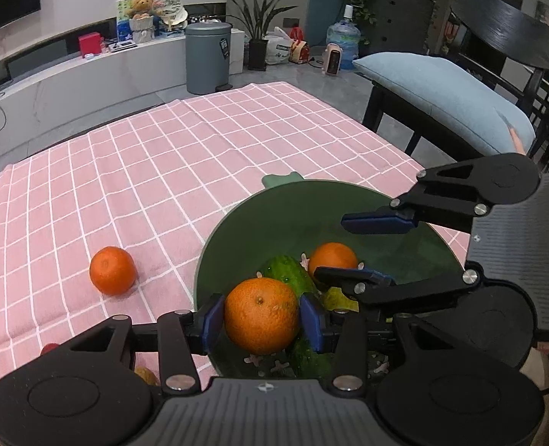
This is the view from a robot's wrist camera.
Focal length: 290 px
pixel column 237, row 216/pixel column 238, row 38 closer to camera: pixel column 237, row 216
farther from camera (pixel column 230, row 174 vs pixel column 309, row 327): pixel column 230, row 174
pixel column 416, row 101 camera depth (cm): 49.5
pixel column 309, row 327 → pixel column 230, row 174 length (cm): 25.8
nearer to lens (pixel column 244, row 208 / pixel column 272, row 47): pixel column 244, row 208
pixel column 244, row 208 distance from pixel column 416, row 101 (cm): 49.3
